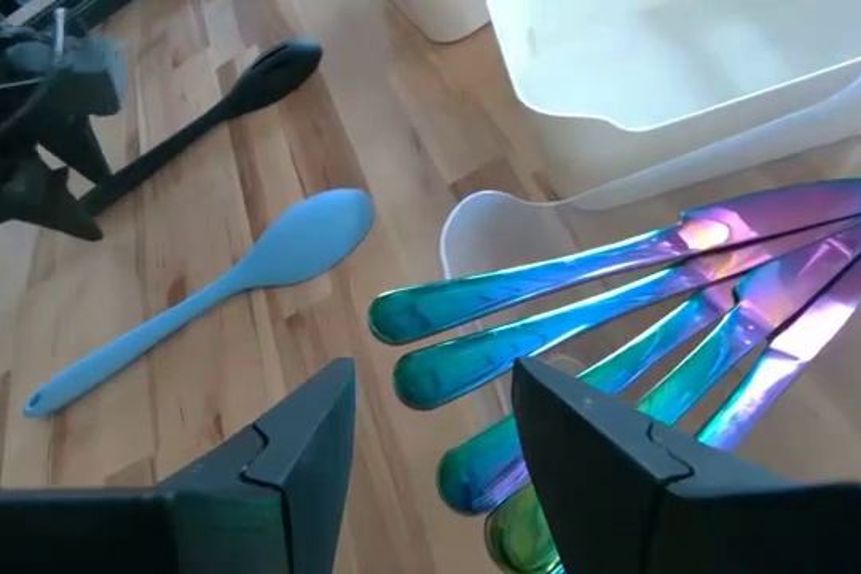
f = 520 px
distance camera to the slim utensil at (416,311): 0.172 metres.
